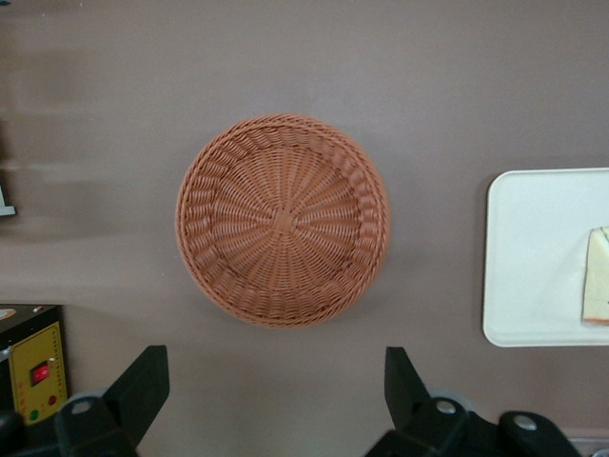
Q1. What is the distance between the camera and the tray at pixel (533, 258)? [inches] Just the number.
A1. 21.5

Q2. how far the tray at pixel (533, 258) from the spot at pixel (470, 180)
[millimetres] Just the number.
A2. 152

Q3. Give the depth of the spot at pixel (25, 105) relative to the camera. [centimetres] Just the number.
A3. 54.8

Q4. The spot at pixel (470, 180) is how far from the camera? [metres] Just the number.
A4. 0.536

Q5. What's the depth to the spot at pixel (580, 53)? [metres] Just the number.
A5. 0.505

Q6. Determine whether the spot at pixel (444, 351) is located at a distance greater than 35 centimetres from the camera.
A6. Yes.

